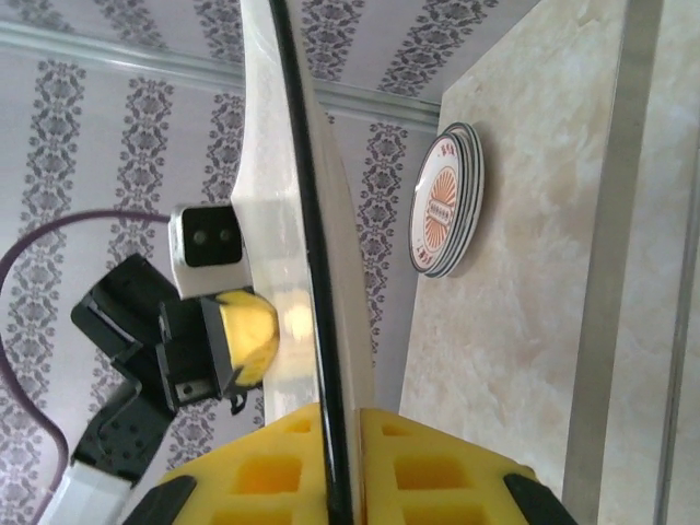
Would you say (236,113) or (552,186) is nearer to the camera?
(552,186)

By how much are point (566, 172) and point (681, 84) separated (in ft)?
0.352

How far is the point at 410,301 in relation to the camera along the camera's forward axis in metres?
0.775

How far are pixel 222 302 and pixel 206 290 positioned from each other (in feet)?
0.134

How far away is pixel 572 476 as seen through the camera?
30.4 centimetres

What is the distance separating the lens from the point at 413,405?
2.126ft

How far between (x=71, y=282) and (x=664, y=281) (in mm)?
776

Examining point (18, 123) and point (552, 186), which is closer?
point (552, 186)

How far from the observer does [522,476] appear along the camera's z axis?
0.063 meters

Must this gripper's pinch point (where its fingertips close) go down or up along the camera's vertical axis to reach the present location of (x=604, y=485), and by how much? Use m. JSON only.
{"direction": "down", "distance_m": 0.105}

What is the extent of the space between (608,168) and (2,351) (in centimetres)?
73.1

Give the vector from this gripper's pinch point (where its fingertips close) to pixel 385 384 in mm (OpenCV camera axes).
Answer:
(63, 176, 682)

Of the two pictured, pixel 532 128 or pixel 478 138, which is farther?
pixel 478 138

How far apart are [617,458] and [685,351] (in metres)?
0.084

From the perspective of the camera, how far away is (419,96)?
2.362ft

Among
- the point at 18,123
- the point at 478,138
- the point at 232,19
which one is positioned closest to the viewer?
the point at 478,138

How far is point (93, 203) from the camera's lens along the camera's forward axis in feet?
2.269

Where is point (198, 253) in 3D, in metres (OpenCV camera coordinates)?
(-0.097, -0.009, 0.276)

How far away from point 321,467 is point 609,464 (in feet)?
0.935

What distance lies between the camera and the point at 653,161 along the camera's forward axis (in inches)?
10.63

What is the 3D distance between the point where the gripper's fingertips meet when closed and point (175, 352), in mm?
201

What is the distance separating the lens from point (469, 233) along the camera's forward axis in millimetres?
481

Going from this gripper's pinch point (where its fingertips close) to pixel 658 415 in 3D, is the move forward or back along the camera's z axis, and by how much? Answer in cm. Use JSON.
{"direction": "forward", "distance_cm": 15.0}

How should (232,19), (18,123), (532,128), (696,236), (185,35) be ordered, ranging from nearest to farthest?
(696,236), (532,128), (232,19), (185,35), (18,123)

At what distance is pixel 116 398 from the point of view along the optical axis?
34.0cm

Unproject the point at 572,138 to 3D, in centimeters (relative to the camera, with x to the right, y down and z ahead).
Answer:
(18.4, -10.7, 35.3)

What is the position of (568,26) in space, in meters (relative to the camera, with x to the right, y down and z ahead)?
(0.194, -0.214, 0.378)
